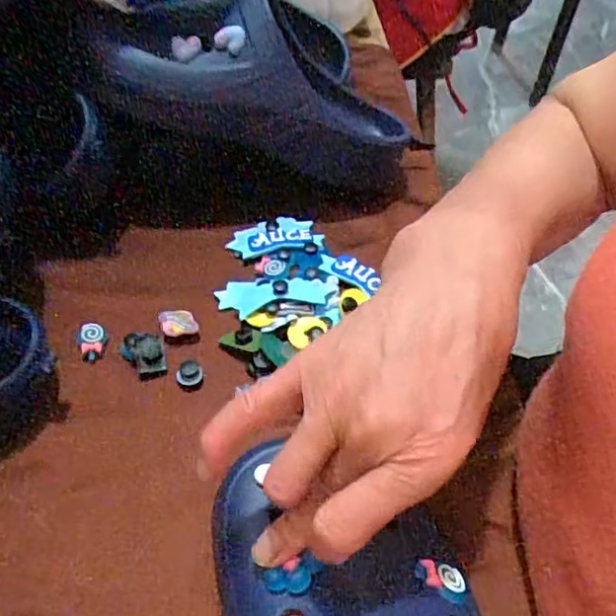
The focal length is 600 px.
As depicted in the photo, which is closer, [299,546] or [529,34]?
[299,546]

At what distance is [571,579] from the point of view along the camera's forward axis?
9.69 inches

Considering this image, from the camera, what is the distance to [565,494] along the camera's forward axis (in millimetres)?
251

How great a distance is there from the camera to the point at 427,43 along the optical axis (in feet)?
3.001

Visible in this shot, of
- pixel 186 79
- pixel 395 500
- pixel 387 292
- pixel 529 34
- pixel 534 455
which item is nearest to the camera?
pixel 395 500

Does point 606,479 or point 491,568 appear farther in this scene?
point 491,568

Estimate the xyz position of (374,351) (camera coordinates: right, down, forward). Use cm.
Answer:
(2.4, 1.6, 21.9)

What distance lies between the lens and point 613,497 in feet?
0.706

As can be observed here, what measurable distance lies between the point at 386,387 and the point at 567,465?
0.097m

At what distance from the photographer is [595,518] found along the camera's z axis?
0.746 ft

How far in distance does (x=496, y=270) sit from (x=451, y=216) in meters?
0.033

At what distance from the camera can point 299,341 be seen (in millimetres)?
373

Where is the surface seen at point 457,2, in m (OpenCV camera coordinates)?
(0.221, -0.451, 0.881)

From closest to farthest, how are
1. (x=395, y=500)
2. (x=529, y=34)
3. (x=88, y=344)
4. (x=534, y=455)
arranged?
(x=395, y=500) < (x=534, y=455) < (x=88, y=344) < (x=529, y=34)

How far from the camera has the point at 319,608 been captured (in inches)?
9.30

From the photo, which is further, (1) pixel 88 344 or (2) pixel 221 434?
(1) pixel 88 344

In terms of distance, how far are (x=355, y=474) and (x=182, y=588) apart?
142mm

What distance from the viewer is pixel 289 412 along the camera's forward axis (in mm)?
222

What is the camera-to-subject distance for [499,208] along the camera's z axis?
261 mm

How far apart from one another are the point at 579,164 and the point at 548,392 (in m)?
0.133

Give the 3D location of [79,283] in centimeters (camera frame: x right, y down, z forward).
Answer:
(-15.8, -1.7, 41.4)

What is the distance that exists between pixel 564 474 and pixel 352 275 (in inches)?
7.93

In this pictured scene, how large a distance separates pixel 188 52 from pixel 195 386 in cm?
21.9
